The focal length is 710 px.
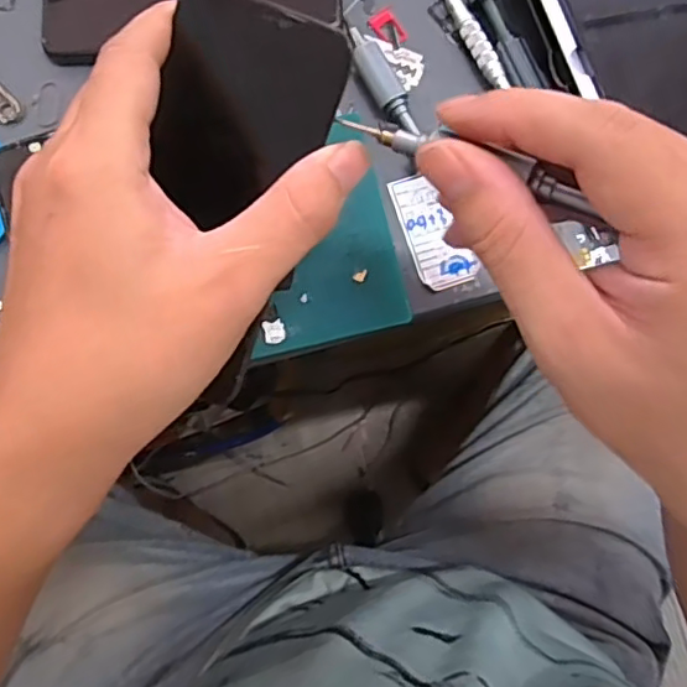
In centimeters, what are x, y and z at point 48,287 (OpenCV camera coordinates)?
(-8.9, -1.9, 21.4)

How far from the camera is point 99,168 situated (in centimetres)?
21.3

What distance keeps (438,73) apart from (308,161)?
0.166 meters

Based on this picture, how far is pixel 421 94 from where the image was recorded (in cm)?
35.6

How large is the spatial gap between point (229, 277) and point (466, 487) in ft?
1.379

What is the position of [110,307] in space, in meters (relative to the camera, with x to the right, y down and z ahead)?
(-0.069, -0.012, 0.211)

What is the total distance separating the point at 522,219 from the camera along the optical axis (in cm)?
19.9

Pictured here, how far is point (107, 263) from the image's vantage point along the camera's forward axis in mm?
210

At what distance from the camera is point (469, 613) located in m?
0.443

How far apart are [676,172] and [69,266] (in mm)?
172

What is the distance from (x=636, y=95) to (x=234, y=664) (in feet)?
1.275

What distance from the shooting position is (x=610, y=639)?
53.7 cm

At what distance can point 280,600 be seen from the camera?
54.5 cm

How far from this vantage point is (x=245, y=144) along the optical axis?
0.276 metres

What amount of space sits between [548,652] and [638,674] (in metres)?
0.134

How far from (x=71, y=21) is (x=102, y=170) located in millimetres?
190

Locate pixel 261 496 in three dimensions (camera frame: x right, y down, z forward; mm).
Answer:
(-113, 203, 1035)

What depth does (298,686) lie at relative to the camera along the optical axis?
381 mm
